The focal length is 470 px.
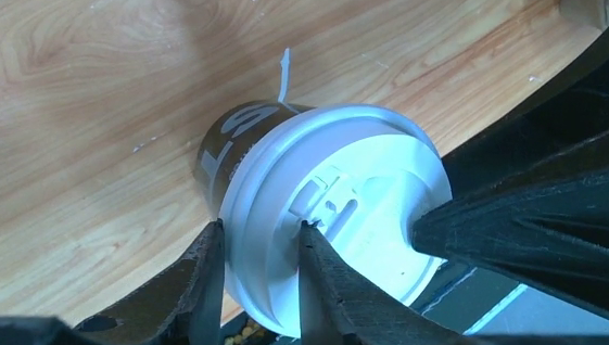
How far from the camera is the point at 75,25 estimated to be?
0.188 meters

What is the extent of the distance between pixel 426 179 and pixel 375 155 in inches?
1.05

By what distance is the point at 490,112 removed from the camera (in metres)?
0.336

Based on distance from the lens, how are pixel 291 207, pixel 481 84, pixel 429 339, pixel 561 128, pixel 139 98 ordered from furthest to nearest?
1. pixel 481 84
2. pixel 139 98
3. pixel 561 128
4. pixel 291 207
5. pixel 429 339

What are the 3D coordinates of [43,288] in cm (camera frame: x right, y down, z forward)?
(-12.3, 5.4, 21.0)

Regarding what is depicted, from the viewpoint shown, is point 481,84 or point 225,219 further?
point 481,84

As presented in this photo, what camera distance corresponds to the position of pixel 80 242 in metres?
0.213

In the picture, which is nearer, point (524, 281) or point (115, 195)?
point (524, 281)

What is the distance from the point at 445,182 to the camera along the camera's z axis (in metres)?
0.174

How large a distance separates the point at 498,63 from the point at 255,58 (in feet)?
0.593

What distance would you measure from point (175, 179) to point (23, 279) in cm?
8.3

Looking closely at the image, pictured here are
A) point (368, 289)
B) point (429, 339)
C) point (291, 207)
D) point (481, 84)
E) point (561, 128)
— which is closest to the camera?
point (429, 339)

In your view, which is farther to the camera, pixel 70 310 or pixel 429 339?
pixel 70 310

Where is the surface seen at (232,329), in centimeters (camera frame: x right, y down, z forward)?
(-4.6, 9.9, 29.3)

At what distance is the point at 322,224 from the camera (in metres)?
0.148

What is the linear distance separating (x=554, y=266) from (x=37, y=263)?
0.209 metres

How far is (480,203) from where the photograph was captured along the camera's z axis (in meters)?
0.149

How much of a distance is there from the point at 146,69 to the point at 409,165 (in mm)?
125

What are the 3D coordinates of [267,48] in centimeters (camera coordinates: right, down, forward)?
(-1.9, -6.2, 23.6)

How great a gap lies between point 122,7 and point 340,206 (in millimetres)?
129

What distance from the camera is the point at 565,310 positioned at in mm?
467

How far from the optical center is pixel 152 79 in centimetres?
21.1

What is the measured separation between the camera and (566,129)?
0.535 feet
